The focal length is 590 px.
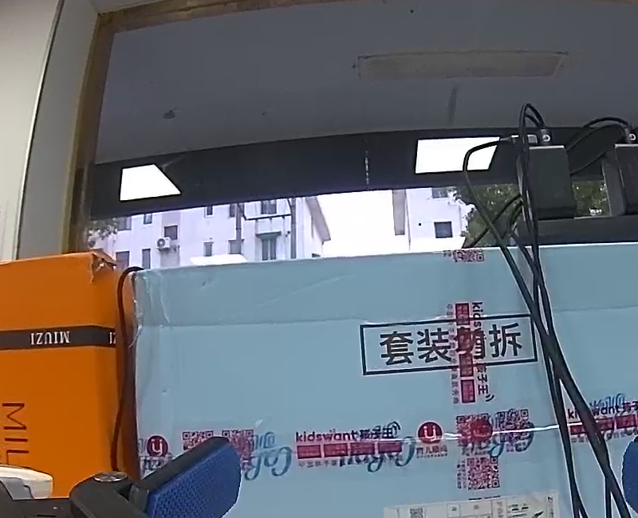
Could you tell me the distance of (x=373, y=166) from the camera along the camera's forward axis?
3965mm

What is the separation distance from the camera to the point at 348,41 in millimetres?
2974

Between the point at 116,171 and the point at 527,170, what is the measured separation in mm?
3797

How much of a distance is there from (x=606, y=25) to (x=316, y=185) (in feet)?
6.83

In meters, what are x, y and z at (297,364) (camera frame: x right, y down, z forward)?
(-0.016, 0.076, 0.427)

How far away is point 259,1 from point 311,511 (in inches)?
99.42

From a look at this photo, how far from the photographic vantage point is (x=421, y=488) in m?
0.40

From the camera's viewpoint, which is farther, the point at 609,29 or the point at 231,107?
the point at 231,107

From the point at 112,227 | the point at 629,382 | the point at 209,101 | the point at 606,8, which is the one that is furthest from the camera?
the point at 112,227

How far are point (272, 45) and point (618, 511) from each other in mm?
2953

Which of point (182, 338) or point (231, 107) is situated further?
point (231, 107)

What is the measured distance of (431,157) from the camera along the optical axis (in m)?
3.96

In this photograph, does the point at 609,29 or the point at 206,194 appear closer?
the point at 609,29

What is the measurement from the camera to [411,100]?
359.1 centimetres

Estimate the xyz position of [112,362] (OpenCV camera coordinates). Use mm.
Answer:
(-158, 74, 428)

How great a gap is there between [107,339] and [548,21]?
9.639 feet

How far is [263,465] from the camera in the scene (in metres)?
0.41

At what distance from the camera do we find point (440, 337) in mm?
427

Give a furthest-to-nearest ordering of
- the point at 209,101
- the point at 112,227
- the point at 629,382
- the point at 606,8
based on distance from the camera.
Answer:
the point at 112,227 > the point at 209,101 > the point at 606,8 > the point at 629,382

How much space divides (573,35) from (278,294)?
3.00 m

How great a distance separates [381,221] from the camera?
393.6 centimetres

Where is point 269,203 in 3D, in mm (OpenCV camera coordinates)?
(-328, -365, 3937)

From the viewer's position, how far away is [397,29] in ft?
9.38
